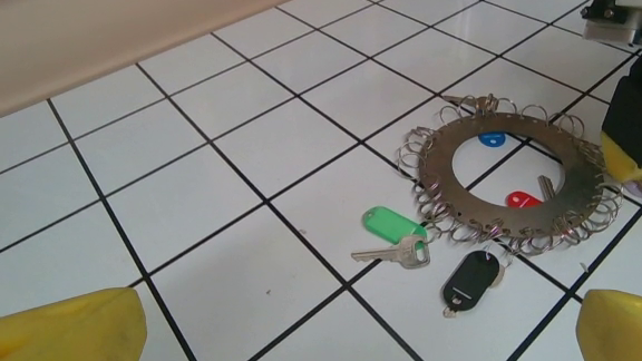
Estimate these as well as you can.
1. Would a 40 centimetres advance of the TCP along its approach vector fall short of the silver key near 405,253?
no
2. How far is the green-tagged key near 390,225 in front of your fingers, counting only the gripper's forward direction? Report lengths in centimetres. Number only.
19.2
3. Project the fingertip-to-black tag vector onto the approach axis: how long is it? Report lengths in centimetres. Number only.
15.1
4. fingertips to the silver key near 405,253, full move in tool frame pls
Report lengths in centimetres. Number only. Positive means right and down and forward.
(3.2, 12.6, 17.0)
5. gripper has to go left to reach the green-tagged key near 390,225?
no
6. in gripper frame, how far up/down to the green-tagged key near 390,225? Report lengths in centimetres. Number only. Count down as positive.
11.8
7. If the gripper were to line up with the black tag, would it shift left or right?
right
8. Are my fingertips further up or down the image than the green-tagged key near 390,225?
down
